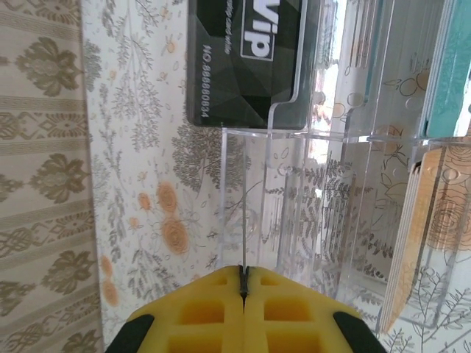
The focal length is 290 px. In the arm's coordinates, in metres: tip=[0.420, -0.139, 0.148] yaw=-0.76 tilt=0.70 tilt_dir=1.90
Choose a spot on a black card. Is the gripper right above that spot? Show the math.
Black card: pixel (246, 62)
Going straight down, the gripper lands at: (353, 202)
Gap right in the image ≈ -0.016 m
Gap up in the image ≈ 0.076 m
Image right, in the arm's axes = (cos(yaw), sin(yaw)) = (cos(-0.76), sin(-0.76)) = (0.725, -0.689)
Image up, in the arm's axes = (-sin(yaw), cos(yaw)) = (0.689, 0.725)
Move = gap right × image right + gap up × image up = -0.016 × (0.725, -0.689) + 0.076 × (0.689, 0.725) = (0.041, 0.066) m
New position = tip + move = (0.420, -0.139) + (0.041, 0.066) = (0.461, -0.073) m
Distance to move = √(0.041² + 0.066²) = 0.078 m
Lined up (within 0.02 m)? 0.078 ≥ 0.02, so no
